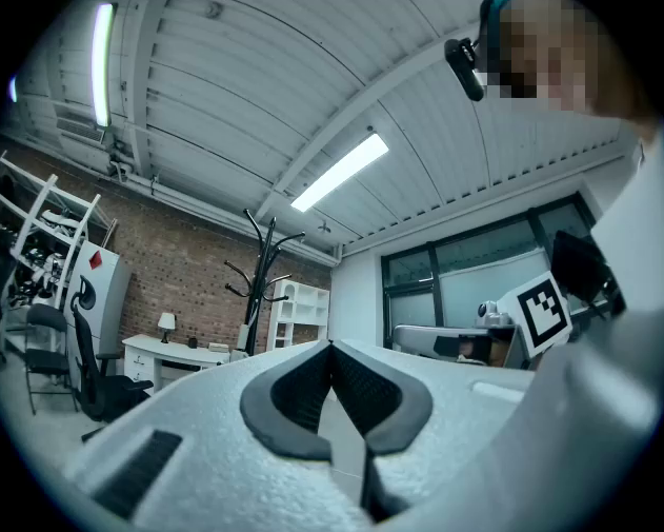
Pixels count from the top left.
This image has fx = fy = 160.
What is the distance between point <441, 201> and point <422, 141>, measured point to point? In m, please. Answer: I'd say 1.034 m.
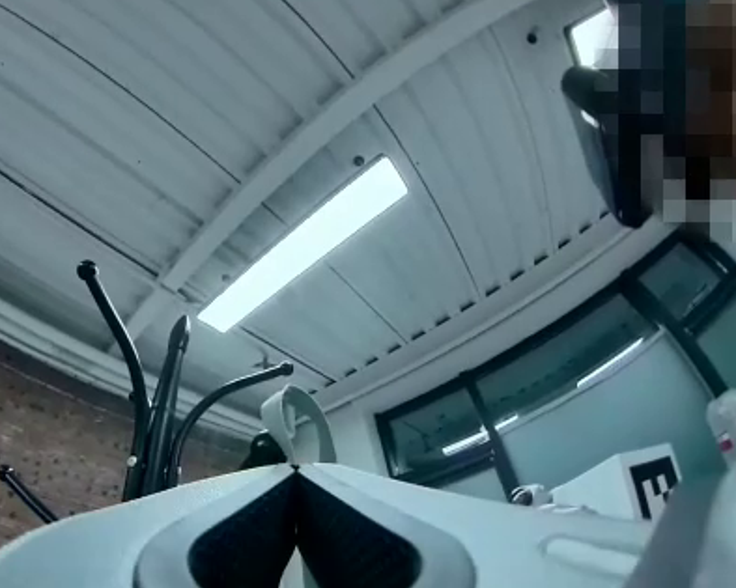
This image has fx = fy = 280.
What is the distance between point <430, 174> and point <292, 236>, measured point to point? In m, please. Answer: I'd say 0.896 m.
